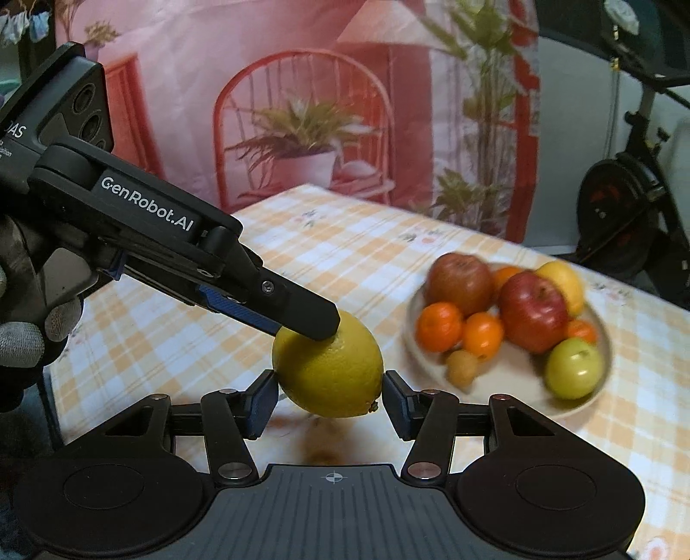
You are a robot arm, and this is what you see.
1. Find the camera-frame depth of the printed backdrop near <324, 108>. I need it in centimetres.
61.6
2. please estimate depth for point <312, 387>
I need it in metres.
0.131
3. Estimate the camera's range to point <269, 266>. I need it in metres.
0.407
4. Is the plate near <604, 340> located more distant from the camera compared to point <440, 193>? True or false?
false
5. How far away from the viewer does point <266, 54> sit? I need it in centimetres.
51.3
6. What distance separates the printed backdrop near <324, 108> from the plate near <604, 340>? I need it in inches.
26.3
